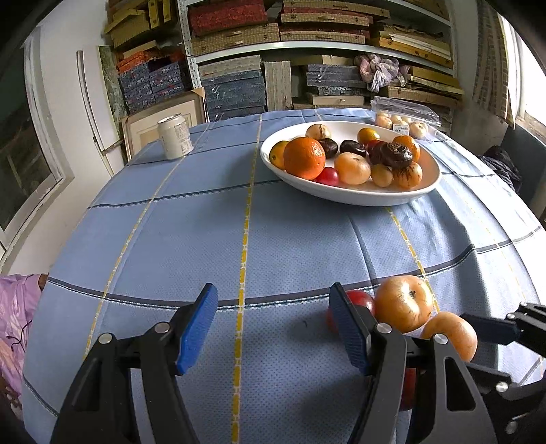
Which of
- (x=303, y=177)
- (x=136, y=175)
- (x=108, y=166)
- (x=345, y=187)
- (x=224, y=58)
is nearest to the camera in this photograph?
(x=303, y=177)

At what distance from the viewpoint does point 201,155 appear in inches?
14.96

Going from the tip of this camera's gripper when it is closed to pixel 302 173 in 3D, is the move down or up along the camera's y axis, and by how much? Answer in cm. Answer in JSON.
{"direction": "up", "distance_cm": 9.3}

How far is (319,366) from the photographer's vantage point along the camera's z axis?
0.376 ft

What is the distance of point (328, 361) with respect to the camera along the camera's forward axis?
0.381 ft

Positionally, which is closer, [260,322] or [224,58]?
[260,322]

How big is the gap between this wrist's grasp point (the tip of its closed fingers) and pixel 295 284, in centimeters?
3.7

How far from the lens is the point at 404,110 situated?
382 mm

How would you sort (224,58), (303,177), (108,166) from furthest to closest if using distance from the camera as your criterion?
(108,166) > (224,58) > (303,177)

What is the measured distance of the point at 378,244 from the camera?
18.0 centimetres

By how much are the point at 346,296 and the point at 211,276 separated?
12.0 cm

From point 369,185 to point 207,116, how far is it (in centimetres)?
129.4

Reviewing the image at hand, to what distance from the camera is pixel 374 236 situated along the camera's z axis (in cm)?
18.8

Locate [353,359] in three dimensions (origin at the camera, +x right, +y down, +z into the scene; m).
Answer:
(0.033, 0.053, 0.071)

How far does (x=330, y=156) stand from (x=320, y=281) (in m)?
0.203

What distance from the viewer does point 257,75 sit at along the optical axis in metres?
1.039

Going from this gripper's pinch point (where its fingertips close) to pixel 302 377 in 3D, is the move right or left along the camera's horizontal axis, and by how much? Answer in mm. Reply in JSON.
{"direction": "right", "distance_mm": 18}

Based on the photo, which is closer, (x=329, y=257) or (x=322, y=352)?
(x=322, y=352)

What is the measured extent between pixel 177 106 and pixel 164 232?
4.052 ft

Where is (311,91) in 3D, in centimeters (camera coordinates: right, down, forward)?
(24.2, -91.6, 112.9)

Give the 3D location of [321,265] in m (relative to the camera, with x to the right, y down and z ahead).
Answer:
(0.040, 0.028, 0.173)

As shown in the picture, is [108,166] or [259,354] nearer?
[259,354]

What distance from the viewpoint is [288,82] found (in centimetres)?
109.0

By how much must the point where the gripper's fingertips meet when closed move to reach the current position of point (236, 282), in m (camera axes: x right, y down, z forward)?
(-0.031, 0.007, 0.039)

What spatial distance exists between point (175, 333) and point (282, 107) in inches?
56.28

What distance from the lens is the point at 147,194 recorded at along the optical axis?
0.297 meters

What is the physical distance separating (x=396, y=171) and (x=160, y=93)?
61.63 inches
